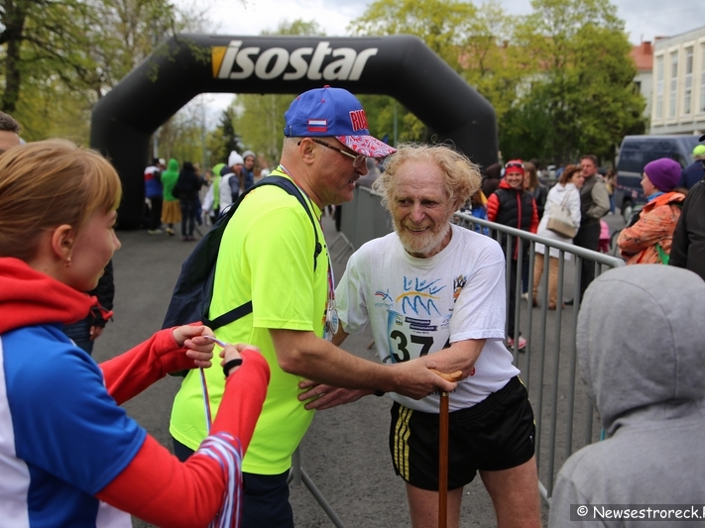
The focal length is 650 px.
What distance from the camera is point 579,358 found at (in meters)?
1.25

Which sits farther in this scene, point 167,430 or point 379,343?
point 167,430

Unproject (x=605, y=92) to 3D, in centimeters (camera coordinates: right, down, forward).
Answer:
(1986, -1348, 5176)

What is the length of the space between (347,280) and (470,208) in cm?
406

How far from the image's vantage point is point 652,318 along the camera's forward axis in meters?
1.11

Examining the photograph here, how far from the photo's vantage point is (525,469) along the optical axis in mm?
2239

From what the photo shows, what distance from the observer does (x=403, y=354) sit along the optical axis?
2285 millimetres

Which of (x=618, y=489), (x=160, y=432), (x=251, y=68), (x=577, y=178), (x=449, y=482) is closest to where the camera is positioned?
(x=618, y=489)

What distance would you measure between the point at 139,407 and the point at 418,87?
9121 millimetres

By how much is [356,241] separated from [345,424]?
17.8 ft

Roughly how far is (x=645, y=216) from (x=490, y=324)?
3.17 meters

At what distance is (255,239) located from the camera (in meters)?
1.76

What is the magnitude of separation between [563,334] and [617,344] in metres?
6.03

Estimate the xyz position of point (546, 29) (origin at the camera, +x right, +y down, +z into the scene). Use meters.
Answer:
(15.57, -18.83, 52.71)

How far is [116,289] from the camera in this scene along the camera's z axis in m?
9.48

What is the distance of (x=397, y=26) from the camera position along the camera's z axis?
161ft

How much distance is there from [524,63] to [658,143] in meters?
34.2

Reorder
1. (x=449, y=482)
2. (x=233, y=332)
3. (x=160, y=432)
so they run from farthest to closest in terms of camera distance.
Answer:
1. (x=160, y=432)
2. (x=449, y=482)
3. (x=233, y=332)

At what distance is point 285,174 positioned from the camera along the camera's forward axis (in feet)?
6.68

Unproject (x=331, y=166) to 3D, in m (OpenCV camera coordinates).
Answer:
(-0.06, -0.30, 2.02)

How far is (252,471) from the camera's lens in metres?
1.88

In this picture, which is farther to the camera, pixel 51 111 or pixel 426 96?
pixel 51 111

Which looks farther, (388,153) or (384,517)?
(384,517)
